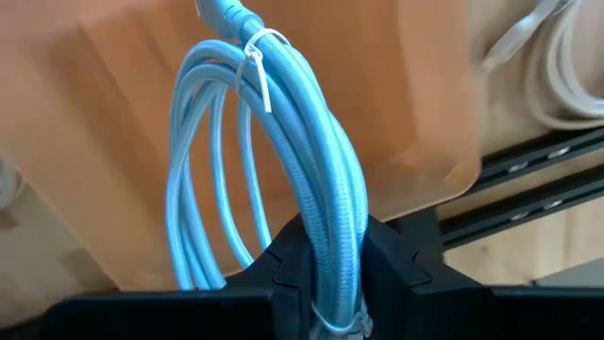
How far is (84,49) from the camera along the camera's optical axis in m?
0.20

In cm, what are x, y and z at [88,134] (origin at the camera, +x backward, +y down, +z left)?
(-22.6, -2.7, 16.5)

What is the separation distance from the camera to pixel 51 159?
9.08 inches

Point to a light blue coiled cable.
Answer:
[321, 161]

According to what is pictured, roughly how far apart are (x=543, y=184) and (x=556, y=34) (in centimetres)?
14.4

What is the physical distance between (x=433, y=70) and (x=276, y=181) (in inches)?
6.09

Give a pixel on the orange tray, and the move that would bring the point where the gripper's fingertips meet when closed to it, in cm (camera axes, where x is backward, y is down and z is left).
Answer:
(378,94), offset (-13.4, -7.8, -4.5)

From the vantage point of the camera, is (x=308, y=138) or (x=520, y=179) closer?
(x=308, y=138)

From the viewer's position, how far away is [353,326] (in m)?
0.08

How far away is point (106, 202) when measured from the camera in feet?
0.84

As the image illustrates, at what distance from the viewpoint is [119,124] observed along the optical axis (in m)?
0.23

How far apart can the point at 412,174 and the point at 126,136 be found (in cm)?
23.7

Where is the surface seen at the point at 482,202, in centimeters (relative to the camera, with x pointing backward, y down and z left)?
(-30.1, 3.2, -17.2)

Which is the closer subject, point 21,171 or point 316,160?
point 316,160

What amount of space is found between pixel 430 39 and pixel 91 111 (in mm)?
256

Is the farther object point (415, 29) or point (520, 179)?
point (520, 179)

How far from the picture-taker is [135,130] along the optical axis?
0.753ft

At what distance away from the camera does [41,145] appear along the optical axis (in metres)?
0.23

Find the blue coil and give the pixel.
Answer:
(332, 240)

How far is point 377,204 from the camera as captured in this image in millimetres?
257
